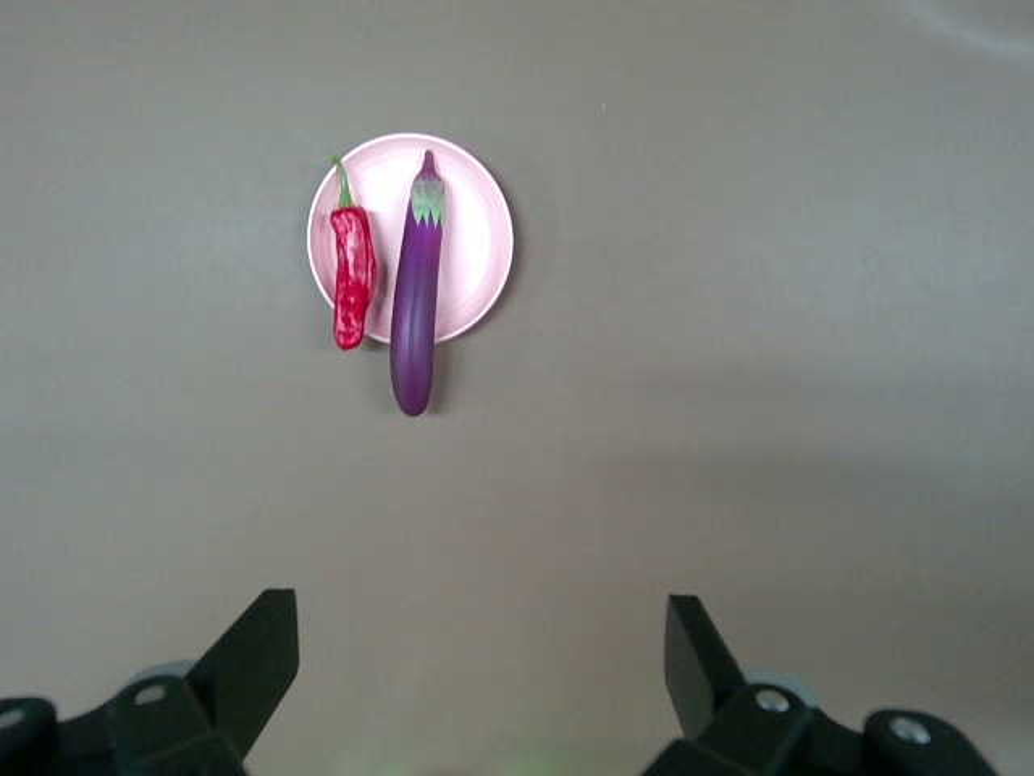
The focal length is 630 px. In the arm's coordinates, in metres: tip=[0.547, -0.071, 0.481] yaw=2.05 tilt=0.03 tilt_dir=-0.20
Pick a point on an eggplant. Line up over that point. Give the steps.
Eggplant: at (414, 303)
Going straight down, the gripper lands at: (521, 402)
Error right in the picture ≈ -0.096 m
Error up in the picture ≈ 0.102 m
Picture right, in the arm's axes = (cos(yaw), sin(yaw)) = (cos(2.05), sin(2.05)) = (-0.461, 0.887)
Picture up, in the arm's axes = (-sin(yaw), cos(yaw)) = (-0.887, -0.461)
Move = error right · picture right + error up · picture up = -0.096 · (-0.461, 0.887) + 0.102 · (-0.887, -0.461) = (-0.046, -0.132) m
Goal = tip + move = (0.547, -0.071) + (-0.046, -0.132) = (0.501, -0.203) m
Length of the move = √((-0.046)² + (-0.132)²) = 0.140 m
Lined up to begin with (within 0.02 m)? 0.140 ≥ 0.02, so no
